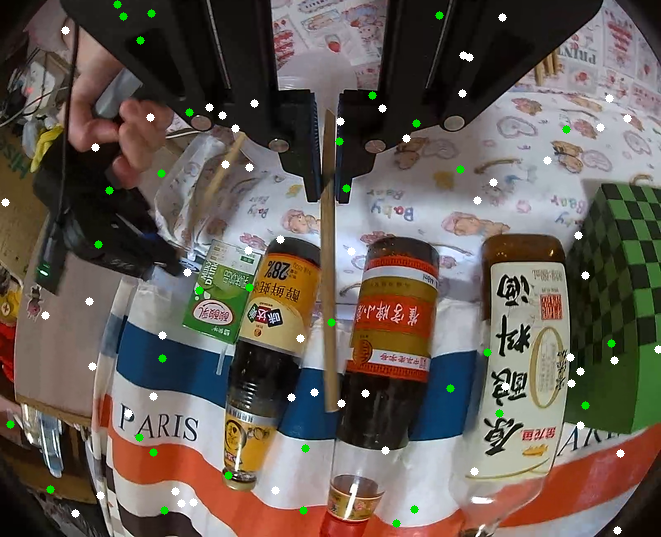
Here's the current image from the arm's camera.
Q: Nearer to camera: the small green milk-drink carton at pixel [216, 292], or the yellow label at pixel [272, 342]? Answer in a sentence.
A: For the small green milk-drink carton at pixel [216, 292] versus the yellow label at pixel [272, 342], closer to the camera is the yellow label.
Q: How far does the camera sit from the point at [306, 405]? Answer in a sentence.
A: The point at [306, 405] has a depth from the camera of 186 millimetres.
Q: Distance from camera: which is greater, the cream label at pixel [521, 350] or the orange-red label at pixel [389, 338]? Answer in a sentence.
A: Depth comparison of the cream label at pixel [521, 350] and the orange-red label at pixel [389, 338]: the farther is the orange-red label.
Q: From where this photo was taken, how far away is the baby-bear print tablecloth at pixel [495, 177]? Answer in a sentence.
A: The camera sees the baby-bear print tablecloth at pixel [495, 177] at a depth of 134 millimetres.
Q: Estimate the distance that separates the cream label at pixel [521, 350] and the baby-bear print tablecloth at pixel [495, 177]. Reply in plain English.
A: Straight-line distance, the cream label at pixel [521, 350] to the baby-bear print tablecloth at pixel [495, 177]: 109 millimetres.
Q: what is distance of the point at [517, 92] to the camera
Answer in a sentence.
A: The camera is separated from the point at [517, 92] by 150 millimetres.
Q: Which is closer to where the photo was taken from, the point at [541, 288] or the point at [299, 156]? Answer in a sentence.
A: Of the two, the point at [541, 288] and the point at [299, 156], the one nearest the camera is the point at [299, 156].
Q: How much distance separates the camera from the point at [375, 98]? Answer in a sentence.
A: Relative to the camera, the point at [375, 98] sits at a depth of 65 millimetres.
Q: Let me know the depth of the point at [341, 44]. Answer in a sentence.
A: From where the picture was taken, the point at [341, 44] is about 167 millimetres away.
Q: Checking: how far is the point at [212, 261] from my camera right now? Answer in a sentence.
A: The z-distance from the camera to the point at [212, 261] is 265 millimetres.
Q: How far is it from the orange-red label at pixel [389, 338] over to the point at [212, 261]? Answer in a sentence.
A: The distance from the orange-red label at pixel [389, 338] to the point at [212, 261] is 210 millimetres.
